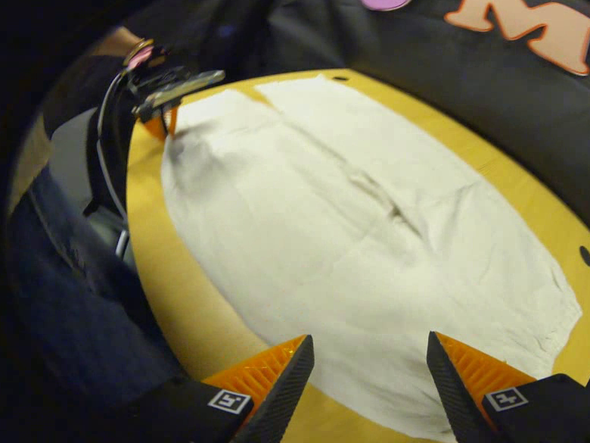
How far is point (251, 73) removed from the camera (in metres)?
0.895

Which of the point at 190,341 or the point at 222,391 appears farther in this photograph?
the point at 190,341

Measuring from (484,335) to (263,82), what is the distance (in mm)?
763

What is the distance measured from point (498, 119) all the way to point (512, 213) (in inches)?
11.63

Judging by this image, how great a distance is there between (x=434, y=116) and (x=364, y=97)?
0.581ft

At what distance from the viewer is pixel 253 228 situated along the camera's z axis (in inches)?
10.29

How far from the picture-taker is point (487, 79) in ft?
1.033

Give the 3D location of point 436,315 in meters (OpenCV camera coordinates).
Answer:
(0.127, 0.101, 0.182)

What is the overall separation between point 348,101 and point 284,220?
38.9 centimetres

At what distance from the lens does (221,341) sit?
18.8 cm

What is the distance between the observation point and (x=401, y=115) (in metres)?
0.445

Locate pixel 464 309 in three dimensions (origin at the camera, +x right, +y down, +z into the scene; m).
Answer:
(0.161, 0.100, 0.181)

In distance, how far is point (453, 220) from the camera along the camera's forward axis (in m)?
0.258

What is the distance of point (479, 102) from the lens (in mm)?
376

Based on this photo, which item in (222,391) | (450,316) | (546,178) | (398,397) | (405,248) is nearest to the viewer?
(222,391)

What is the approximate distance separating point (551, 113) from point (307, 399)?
0.627m

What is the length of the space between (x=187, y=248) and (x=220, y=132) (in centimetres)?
25.8

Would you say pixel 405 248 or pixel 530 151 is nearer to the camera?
pixel 405 248

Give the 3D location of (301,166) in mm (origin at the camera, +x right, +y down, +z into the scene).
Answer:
(6, -85, 324)

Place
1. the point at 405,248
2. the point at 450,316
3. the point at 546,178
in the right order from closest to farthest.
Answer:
the point at 450,316, the point at 405,248, the point at 546,178

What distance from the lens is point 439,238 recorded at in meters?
0.242

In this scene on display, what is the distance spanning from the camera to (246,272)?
22.8 centimetres
